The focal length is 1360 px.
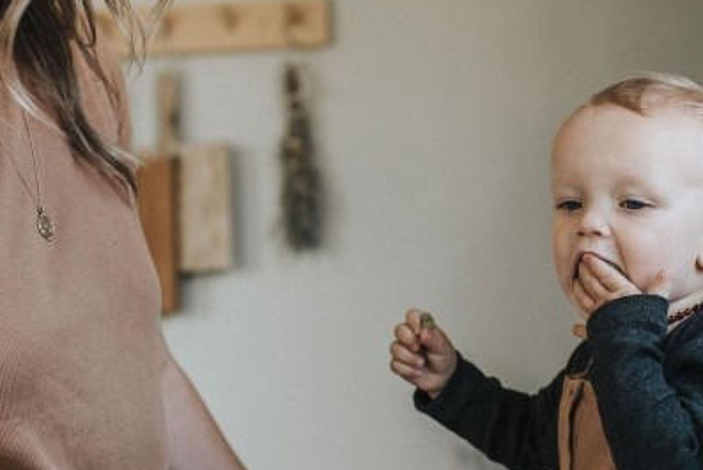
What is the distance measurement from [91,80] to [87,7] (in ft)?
0.21

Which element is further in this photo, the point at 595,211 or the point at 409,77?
the point at 409,77

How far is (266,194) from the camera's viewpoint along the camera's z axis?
2392 millimetres

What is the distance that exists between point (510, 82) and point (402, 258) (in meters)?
0.35

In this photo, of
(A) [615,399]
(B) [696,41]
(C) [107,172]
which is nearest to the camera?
(A) [615,399]

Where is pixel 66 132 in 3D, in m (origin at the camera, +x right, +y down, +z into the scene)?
(-0.23, -0.08, 1.11)

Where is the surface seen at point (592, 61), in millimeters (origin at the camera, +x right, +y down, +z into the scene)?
(402, -289, 2270)

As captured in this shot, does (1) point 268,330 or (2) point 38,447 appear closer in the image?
(2) point 38,447

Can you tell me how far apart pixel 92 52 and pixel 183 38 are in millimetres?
1194

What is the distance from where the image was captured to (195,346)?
240 cm

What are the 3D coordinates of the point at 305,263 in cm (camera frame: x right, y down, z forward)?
(-8, 5, 237)

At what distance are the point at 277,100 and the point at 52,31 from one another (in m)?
1.24

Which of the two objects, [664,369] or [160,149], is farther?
[160,149]

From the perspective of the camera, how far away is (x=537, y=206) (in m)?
2.28

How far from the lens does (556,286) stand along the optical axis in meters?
2.23

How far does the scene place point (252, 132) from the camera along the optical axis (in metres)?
2.40

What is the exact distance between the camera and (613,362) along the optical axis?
93 centimetres

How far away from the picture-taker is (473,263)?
2.30 meters

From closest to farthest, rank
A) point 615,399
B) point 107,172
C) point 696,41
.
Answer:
point 615,399 < point 107,172 < point 696,41

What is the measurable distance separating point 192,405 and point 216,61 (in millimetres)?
1253

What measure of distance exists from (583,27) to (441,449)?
0.75 metres

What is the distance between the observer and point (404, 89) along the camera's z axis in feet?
7.69

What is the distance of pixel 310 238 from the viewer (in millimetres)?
2352
